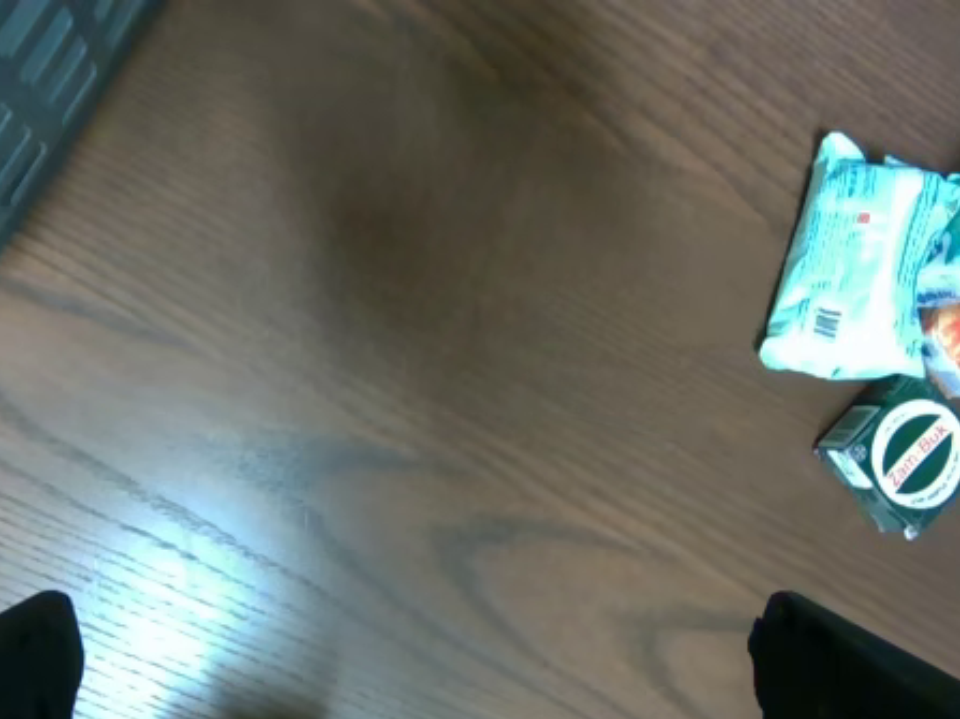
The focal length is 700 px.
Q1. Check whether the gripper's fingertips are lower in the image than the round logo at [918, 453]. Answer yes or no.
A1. Yes

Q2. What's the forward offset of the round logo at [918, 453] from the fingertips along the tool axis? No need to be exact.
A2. 23 centimetres

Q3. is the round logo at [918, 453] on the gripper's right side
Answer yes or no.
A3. Yes

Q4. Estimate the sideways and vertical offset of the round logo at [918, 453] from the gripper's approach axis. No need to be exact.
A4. Right by 26 centimetres, down by 11 centimetres

